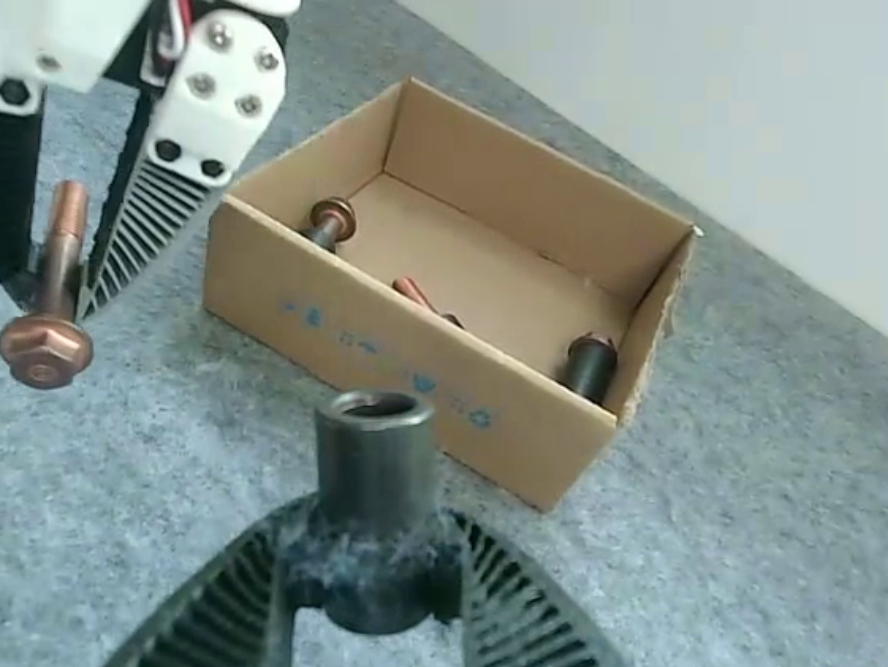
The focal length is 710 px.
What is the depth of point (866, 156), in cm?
39.2
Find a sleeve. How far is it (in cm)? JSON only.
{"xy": [372, 474], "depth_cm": 10.3}
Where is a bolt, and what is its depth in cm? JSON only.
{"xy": [51, 303], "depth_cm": 18.1}
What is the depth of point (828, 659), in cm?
24.8
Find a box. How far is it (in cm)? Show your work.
Location: (371, 341)
Endpoints: (272, 162), (646, 385)
Span in pixels = √((646 - 272)² + (385 - 162)²) = 435 px
True span ≈ 15.7 cm
Distance = focal length × true span / span in pixels = 710 × 15.7 / 435 = 25.6 cm
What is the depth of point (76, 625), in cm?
18.6
